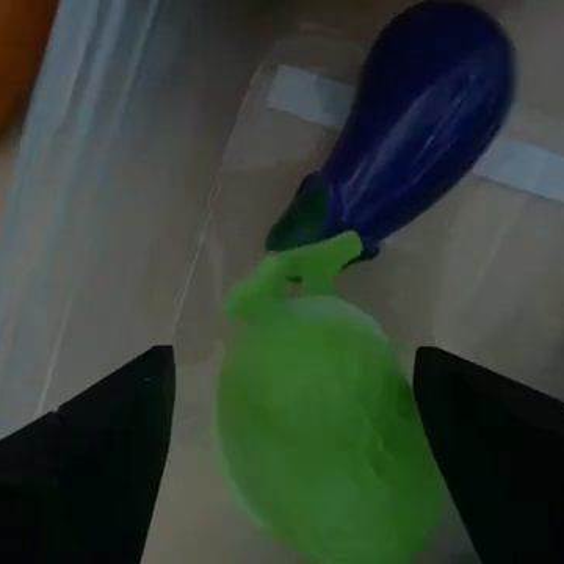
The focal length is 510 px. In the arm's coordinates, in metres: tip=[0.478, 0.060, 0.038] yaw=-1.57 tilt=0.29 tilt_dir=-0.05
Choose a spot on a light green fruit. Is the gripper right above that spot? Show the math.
Light green fruit: pixel (318, 408)
Going straight down, the gripper lands at: (297, 375)
Error right in the picture: about 0.004 m
Error up in the picture: about -0.007 m
Picture right, in the arm's axes = (cos(yaw), sin(yaw)) = (cos(-1.57), sin(-1.57)) = (0.001, -1.000)
Picture up, in the arm's axes = (-sin(yaw), cos(yaw)) = (1.000, 0.001)
Move = error right * picture right + error up * picture up = 0.004 * (0.001, -1.000) + (-0.007) * (1.000, 0.001) = (-0.007, -0.004) m
Goal = tip + move = (0.478, 0.060) + (-0.007, -0.004) = (0.471, 0.056) m
Length of the move = sqrt((-0.007)^2 + (-0.004)^2) = 0.008 m
Lined up (within 0.02 m)? 0.008 < 0.02, so yes
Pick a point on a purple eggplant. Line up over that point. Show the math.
Purple eggplant: pixel (420, 116)
Going straight down, the gripper lands at: (297, 375)
Error right in the picture: about 0.028 m
Error up in the picture: about 0.056 m
Picture right, in the arm's axes = (cos(yaw), sin(yaw)) = (cos(-1.57), sin(-1.57)) = (0.001, -1.000)
Picture up, in the arm's axes = (-sin(yaw), cos(yaw)) = (1.000, 0.001)
Move = error right * picture right + error up * picture up = 0.028 * (0.001, -1.000) + 0.056 * (1.000, 0.001) = (0.056, -0.028) m
Goal = tip + move = (0.478, 0.060) + (0.056, -0.028) = (0.534, 0.032) m
Length of the move = sqrt(0.056^2 + (-0.028)^2) = 0.063 m
Lined up to begin with (within 0.02 m)? 0.063 >= 0.02, so no
